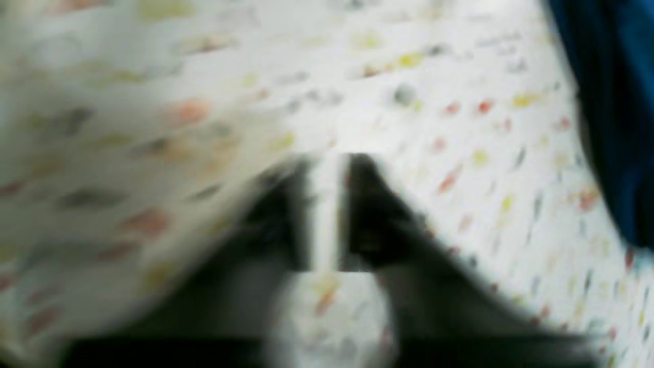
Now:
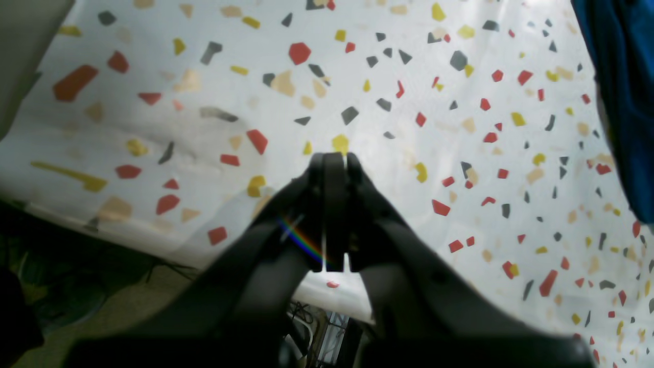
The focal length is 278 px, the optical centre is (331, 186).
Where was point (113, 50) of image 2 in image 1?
out of view
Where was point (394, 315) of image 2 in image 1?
on the gripper
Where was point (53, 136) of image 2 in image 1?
out of view
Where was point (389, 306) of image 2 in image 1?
on the gripper
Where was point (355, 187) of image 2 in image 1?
on the gripper
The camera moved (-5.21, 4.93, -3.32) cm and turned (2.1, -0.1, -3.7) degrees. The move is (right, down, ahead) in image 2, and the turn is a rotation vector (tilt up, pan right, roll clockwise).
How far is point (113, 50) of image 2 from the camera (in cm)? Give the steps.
In image 1: out of view, so can't triangulate
Estimated depth ≈ 13.5 cm
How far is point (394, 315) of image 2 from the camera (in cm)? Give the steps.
In image 1: it moves with the camera, so can't triangulate
Estimated depth ≈ 7.5 cm
